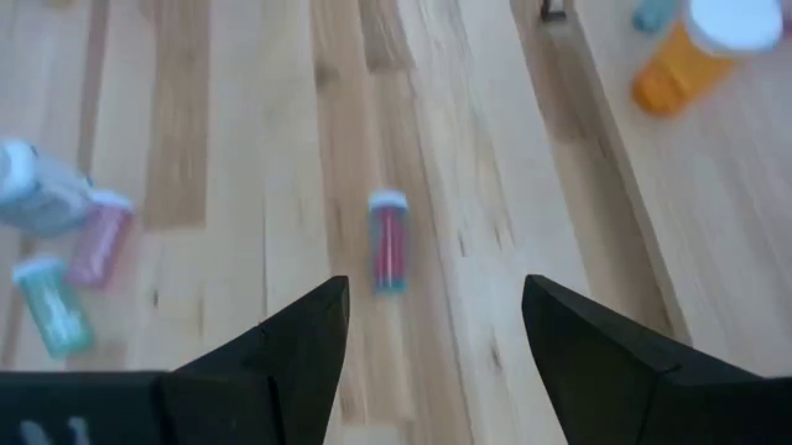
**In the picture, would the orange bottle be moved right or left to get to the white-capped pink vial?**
left

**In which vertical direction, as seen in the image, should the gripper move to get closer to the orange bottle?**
up

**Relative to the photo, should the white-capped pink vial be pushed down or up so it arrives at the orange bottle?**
up

